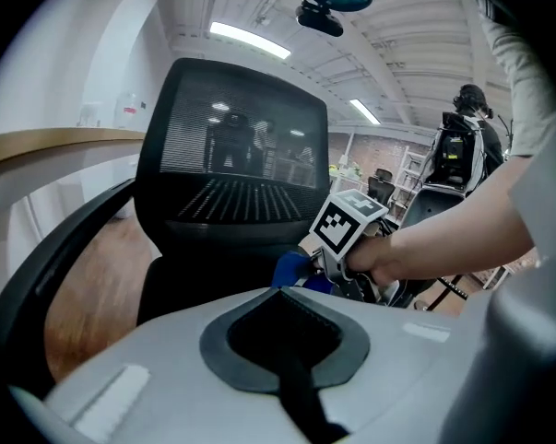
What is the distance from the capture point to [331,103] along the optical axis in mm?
3200

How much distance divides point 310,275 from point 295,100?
480 millimetres

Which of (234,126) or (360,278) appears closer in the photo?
(360,278)

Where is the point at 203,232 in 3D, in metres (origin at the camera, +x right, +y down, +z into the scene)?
(-0.183, 0.026, 0.315)

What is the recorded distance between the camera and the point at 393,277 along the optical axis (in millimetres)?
145

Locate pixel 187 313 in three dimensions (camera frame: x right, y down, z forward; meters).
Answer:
(-0.053, 0.054, 0.064)

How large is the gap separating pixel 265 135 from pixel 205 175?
0.587 ft

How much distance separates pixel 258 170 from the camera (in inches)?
12.95

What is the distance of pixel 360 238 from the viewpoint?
0.562ft

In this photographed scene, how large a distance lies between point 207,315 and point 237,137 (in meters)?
0.340

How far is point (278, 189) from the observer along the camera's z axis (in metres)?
0.361

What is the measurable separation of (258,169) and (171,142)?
0.669ft

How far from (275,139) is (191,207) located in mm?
265

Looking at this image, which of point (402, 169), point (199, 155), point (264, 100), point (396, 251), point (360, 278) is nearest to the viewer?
point (396, 251)

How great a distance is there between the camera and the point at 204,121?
244 millimetres

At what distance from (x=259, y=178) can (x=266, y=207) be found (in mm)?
78

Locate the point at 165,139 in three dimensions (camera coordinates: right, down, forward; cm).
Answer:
(-22.3, -16.4, 20.5)

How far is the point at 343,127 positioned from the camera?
14.203 feet

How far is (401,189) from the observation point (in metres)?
2.948

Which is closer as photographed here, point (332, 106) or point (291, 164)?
point (291, 164)

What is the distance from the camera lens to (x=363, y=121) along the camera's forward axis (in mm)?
3680

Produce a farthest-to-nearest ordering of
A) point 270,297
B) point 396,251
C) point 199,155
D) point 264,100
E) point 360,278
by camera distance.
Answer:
point 264,100, point 199,155, point 360,278, point 396,251, point 270,297

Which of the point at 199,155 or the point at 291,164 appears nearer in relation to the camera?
the point at 199,155
